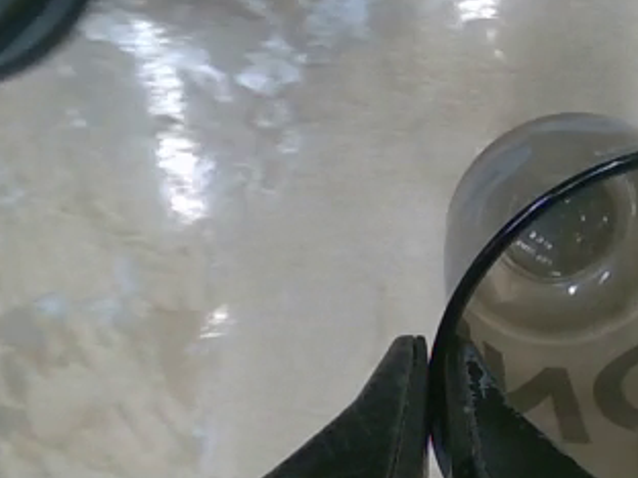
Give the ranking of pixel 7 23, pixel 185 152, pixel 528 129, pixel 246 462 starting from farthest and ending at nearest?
1. pixel 246 462
2. pixel 185 152
3. pixel 528 129
4. pixel 7 23

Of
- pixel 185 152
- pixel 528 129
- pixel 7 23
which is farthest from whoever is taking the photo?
pixel 185 152

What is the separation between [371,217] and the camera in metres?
0.27

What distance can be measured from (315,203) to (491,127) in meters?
0.06

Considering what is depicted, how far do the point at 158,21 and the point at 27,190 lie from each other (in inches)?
2.81

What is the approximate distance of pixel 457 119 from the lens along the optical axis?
25.6cm

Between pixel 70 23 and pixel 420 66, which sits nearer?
pixel 70 23

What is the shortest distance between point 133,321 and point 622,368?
0.551 ft

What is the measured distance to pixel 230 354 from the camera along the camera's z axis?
29.1cm

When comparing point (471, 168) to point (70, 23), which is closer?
point (70, 23)

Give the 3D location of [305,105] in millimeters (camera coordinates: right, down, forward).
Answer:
(-4, -42, 260)

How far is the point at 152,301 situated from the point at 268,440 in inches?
2.64

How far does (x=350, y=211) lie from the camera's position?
10.61 inches

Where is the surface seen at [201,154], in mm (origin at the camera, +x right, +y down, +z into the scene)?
(-37, -27, 268)

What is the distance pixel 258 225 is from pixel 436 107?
0.07 m

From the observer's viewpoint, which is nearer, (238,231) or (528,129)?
(528,129)

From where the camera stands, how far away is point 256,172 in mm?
268

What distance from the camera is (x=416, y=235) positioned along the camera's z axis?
0.888 ft

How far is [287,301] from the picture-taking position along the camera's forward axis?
0.28 meters

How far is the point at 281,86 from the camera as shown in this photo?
0.848ft

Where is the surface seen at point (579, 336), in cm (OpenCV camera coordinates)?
(7.1, 2.6, 21.1)

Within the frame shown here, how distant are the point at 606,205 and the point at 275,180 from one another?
0.361ft

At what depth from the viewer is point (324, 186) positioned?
26.8cm
